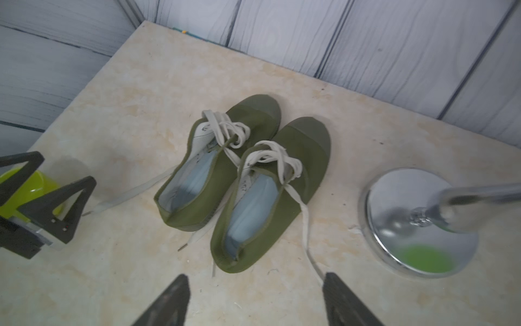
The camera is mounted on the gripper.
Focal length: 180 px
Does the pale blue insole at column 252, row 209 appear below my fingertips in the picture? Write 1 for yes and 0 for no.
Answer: 0.
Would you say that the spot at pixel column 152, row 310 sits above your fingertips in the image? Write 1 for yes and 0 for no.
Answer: 0.
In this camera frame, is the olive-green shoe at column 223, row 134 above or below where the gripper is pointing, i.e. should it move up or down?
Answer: Up.
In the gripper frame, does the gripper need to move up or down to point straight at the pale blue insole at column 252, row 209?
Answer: Down.
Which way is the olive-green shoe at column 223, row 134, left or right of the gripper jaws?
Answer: Left.
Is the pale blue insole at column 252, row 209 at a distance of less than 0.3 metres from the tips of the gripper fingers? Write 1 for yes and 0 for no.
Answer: 1
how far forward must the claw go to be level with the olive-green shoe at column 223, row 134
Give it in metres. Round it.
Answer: 0.19 metres.
